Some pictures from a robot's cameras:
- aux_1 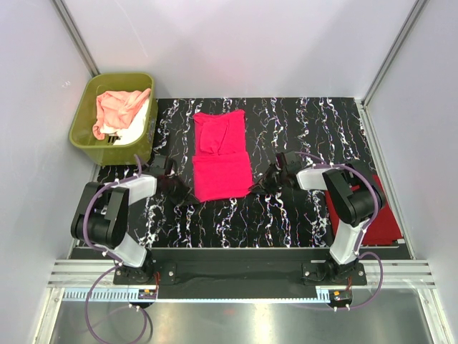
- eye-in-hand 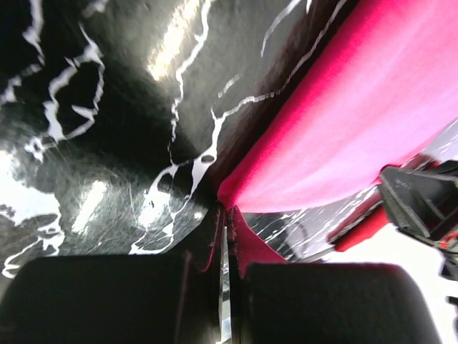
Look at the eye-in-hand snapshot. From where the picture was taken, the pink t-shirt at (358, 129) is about 155 mm away.
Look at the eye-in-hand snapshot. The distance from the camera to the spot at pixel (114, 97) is 72 mm.
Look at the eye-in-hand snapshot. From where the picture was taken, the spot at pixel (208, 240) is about 92 mm away.
